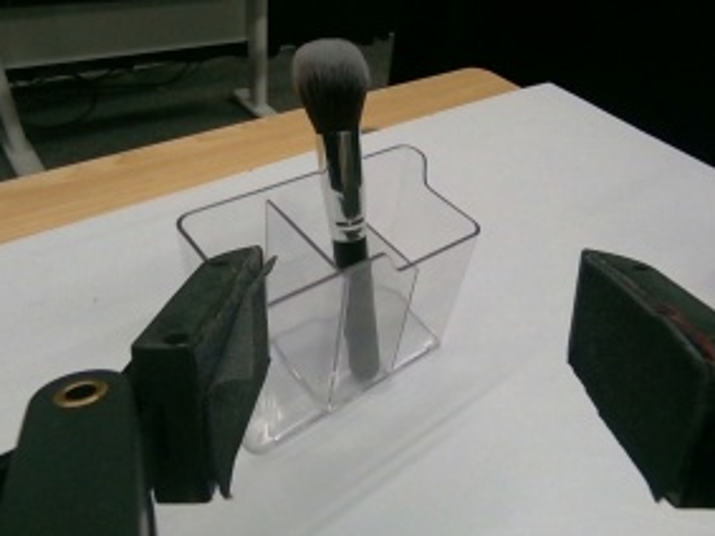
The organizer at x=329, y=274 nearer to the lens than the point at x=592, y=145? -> Yes
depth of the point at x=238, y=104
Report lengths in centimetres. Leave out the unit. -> 192.2
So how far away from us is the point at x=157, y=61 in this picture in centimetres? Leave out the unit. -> 200.4
